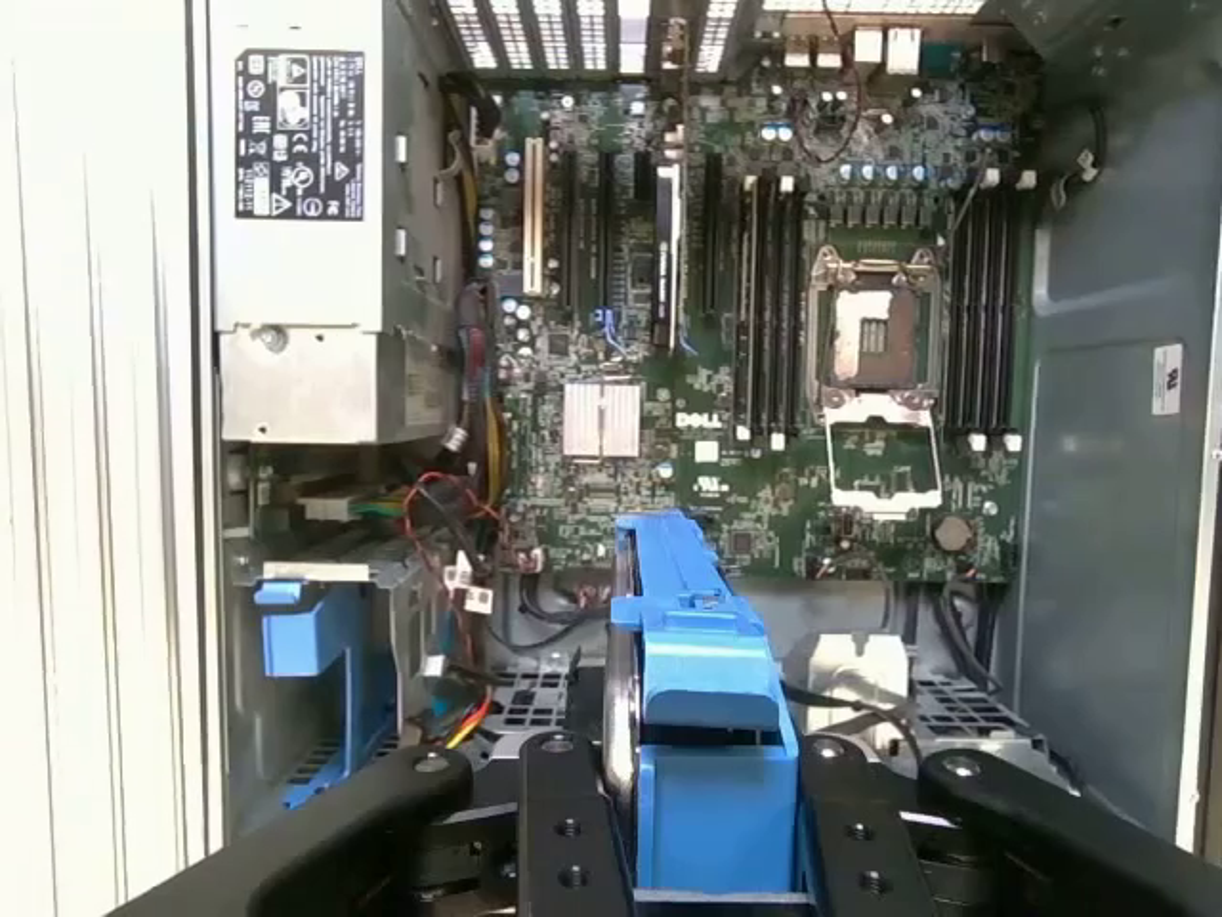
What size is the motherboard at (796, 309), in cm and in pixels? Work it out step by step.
Real size ≈ 30.8 cm
Edge pixels: (499, 298), (1025, 318)
Size in the image = sqrt((1025 - 499)^2 + (318 - 298)^2) = 526 px
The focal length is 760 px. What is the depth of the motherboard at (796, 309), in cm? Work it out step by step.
Distance = focal length * real size / size in the image = 760 * 30.8 / 526 = 44.5 cm
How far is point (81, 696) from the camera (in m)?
0.31
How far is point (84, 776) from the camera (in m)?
0.31
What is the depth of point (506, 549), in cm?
45.1
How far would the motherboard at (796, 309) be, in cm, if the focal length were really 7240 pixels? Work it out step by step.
Distance = focal length * real size / size in the image = 7240 * 30.8 / 526 = 423.9 cm
